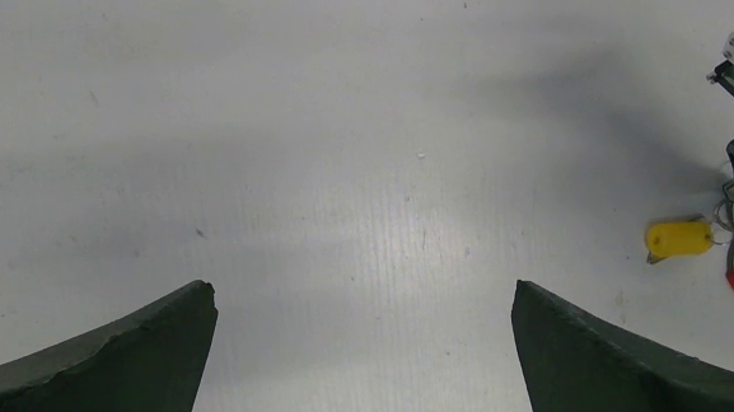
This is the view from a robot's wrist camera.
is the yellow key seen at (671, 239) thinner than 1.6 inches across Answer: yes
